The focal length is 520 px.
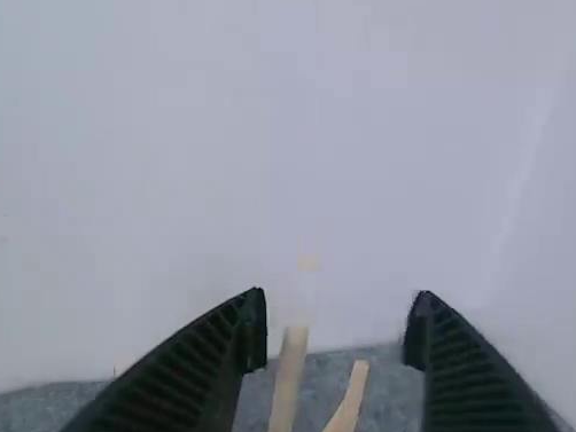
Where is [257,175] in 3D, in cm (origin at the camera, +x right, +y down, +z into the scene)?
(-2.3, -3.1, 39.6)

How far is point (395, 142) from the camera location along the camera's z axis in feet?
1.391

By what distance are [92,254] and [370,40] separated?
255 mm

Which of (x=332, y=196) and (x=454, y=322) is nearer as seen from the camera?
(x=454, y=322)

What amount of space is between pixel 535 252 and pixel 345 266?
18.1 centimetres

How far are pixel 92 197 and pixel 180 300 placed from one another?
11.2cm

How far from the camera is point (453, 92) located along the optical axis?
420 millimetres

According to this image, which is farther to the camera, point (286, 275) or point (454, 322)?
point (286, 275)

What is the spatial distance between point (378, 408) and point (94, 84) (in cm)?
32.8

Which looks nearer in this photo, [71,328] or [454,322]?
[454,322]

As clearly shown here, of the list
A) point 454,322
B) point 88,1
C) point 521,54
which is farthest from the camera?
point 521,54

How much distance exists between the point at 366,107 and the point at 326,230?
109 millimetres

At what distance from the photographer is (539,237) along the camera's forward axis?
18.95 inches

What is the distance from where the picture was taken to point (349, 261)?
1.519 ft

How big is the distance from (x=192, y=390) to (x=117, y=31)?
0.934 ft

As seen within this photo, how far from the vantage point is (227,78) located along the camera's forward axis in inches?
14.00

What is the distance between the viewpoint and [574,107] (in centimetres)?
43.9

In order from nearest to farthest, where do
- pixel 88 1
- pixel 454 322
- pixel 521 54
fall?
1. pixel 454 322
2. pixel 88 1
3. pixel 521 54

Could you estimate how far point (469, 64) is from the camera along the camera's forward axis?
1.356 feet

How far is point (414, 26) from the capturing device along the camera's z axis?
0.383 metres

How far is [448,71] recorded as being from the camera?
41.0 cm

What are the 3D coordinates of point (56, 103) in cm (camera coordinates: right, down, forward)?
(-14.5, -7.1, 32.7)

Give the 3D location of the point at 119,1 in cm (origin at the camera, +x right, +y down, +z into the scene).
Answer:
(-10.2, -13.0, 31.3)
